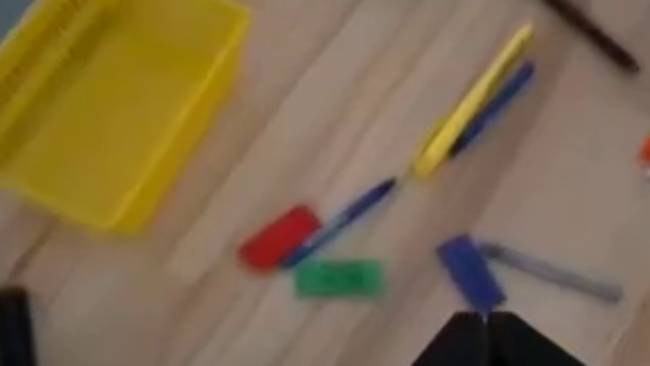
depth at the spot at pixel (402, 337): 41.0 cm
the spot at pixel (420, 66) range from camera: 48.4 cm
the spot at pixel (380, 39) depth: 49.3 cm
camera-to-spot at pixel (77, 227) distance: 44.5 cm
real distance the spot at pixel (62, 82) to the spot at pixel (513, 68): 28.4 cm
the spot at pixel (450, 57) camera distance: 48.7 cm
